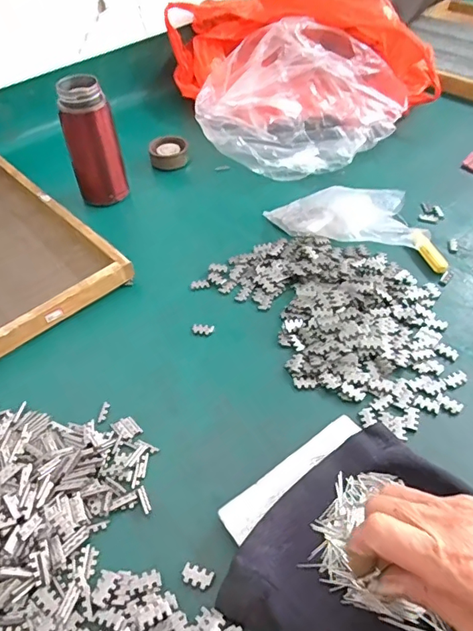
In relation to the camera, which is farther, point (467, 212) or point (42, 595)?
point (467, 212)

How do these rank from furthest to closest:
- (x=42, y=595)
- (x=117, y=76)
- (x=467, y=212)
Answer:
(x=117, y=76)
(x=467, y=212)
(x=42, y=595)

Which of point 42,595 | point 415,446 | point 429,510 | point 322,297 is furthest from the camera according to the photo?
point 322,297

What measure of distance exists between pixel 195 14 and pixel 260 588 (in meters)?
0.847

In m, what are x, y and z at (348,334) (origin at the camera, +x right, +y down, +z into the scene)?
(0.110, 0.019, 0.480)

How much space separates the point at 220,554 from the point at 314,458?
0.332ft

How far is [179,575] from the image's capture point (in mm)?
349

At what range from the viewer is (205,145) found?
0.751m

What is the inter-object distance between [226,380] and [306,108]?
0.485 m

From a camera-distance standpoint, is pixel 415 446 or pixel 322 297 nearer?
pixel 415 446

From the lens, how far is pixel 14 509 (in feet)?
1.221

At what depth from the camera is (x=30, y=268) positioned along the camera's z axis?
576 millimetres

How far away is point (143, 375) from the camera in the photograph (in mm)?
476

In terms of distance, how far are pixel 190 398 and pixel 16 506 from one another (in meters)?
0.164

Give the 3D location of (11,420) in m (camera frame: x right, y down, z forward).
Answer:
(-0.202, 0.094, 0.437)

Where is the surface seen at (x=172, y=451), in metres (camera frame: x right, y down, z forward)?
(-0.055, 0.117, 0.418)

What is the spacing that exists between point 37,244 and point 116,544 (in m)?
0.384

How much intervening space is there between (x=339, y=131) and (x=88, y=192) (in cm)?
36.7

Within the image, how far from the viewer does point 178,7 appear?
0.789m

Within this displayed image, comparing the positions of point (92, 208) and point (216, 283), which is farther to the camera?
point (92, 208)

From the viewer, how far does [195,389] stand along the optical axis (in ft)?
1.510

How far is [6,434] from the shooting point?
0.426 m

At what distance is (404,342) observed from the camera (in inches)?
18.86
